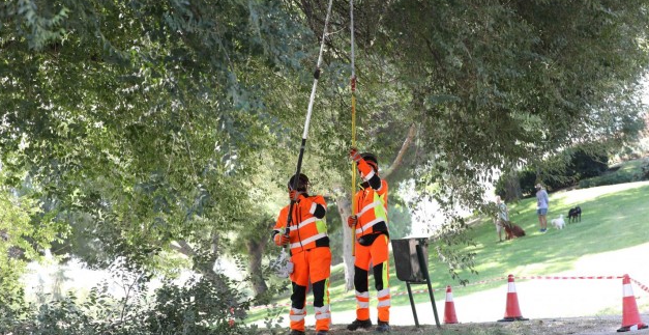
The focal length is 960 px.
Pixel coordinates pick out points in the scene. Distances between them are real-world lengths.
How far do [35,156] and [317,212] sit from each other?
330 centimetres

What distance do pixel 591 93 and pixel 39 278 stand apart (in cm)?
3514

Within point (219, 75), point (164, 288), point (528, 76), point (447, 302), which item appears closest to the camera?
point (219, 75)

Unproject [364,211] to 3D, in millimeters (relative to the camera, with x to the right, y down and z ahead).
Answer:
(491, 528, 11702)

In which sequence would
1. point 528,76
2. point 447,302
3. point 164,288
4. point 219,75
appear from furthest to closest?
1. point 447,302
2. point 528,76
3. point 164,288
4. point 219,75

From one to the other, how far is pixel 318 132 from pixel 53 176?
506cm

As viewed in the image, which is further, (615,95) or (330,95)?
(615,95)

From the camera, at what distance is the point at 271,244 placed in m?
12.1

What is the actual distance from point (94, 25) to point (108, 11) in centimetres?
307

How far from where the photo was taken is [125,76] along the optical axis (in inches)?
386

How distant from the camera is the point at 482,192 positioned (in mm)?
12897

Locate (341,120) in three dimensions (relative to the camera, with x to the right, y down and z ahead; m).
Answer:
(0.24, -0.67, 13.91)

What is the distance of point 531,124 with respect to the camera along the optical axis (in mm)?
14124

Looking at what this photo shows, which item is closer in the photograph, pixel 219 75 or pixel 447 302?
pixel 219 75

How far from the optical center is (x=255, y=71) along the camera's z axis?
456 inches

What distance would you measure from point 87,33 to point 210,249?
4.38 m

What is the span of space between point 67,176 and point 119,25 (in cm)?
196

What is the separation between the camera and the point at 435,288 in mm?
29307

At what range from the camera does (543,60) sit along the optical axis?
11351 millimetres

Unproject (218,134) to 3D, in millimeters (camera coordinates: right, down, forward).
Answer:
(-896, -281, 8176)

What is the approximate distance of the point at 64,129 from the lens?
13.1 m

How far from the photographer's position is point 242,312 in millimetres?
10305
